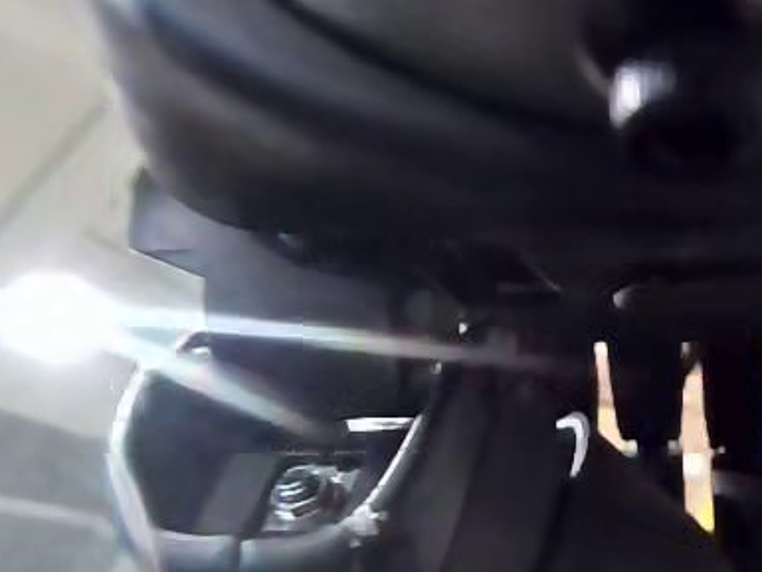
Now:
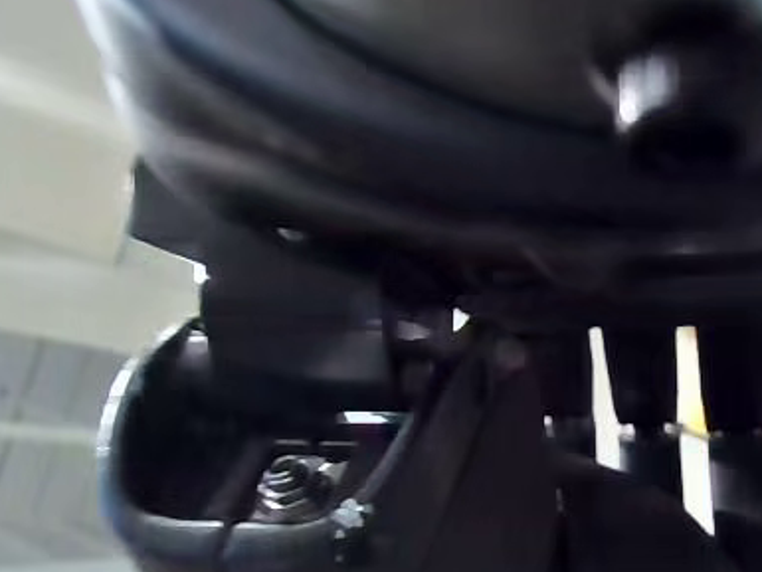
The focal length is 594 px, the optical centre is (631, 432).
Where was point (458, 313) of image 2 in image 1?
moved
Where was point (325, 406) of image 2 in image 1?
moved
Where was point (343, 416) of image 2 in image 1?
moved
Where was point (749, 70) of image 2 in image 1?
on the gripper
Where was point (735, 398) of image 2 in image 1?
moved
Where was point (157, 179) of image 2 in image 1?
on the gripper
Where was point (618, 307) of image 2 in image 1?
on the gripper
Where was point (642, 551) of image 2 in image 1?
moved
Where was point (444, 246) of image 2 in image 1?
on the gripper
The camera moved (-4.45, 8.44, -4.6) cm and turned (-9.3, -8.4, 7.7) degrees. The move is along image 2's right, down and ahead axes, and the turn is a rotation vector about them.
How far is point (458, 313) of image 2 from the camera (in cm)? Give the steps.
In image 1: it moved, so can't triangulate
Depth ≈ 6.6 cm
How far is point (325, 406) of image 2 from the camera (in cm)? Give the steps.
In image 1: it moved, so can't triangulate
Depth ≈ 5.8 cm
